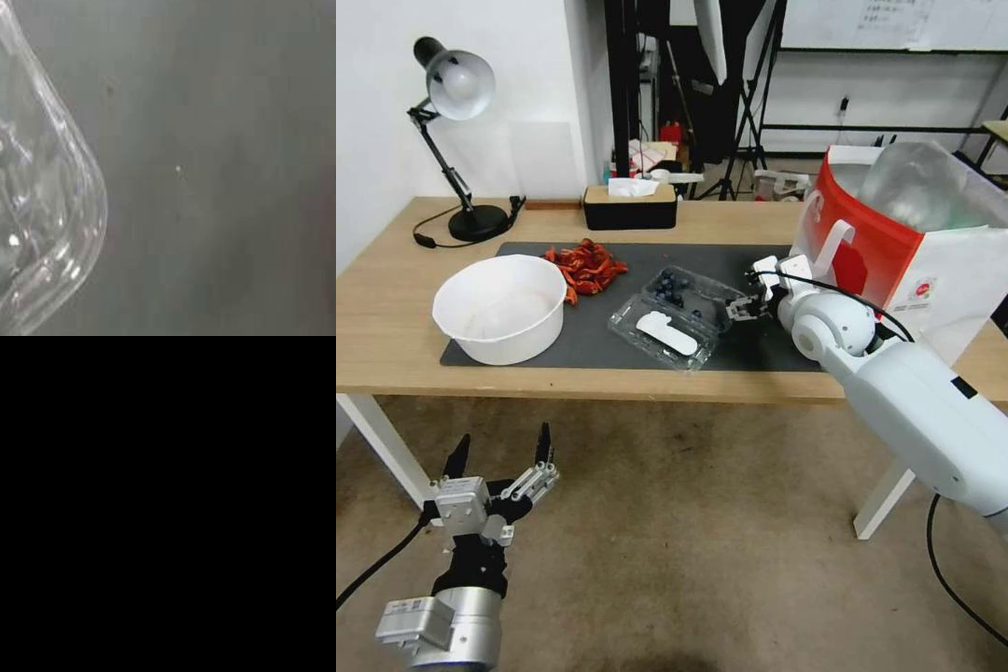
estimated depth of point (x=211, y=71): 21 cm
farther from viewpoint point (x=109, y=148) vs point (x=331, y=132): point (x=331, y=132)
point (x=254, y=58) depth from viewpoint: 22 cm
